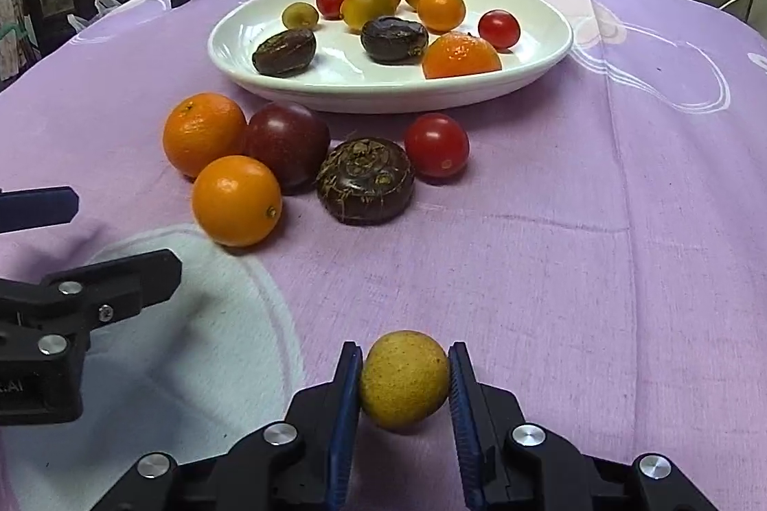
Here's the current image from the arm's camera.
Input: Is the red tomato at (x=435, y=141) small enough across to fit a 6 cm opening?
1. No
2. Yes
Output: 2
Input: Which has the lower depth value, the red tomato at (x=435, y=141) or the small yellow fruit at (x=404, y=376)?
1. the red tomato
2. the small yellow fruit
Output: 2
